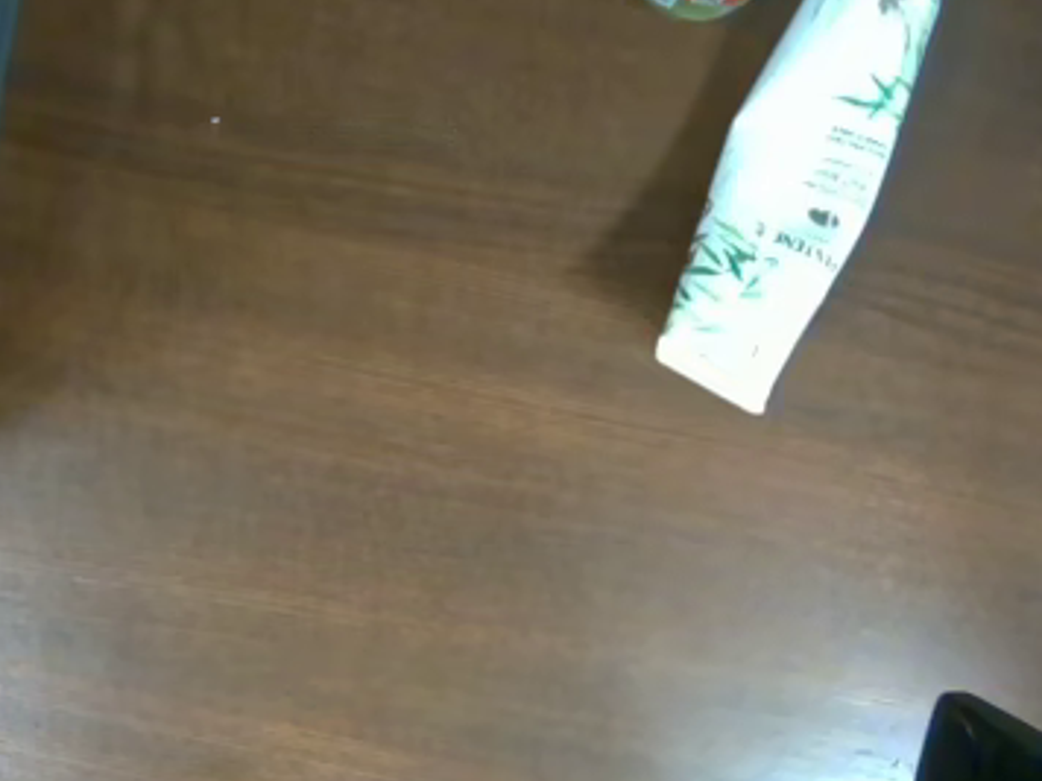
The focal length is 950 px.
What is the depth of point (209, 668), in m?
0.421
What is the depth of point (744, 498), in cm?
42.7
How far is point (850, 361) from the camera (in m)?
0.426
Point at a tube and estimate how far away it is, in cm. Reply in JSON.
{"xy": [812, 141], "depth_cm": 38.8}
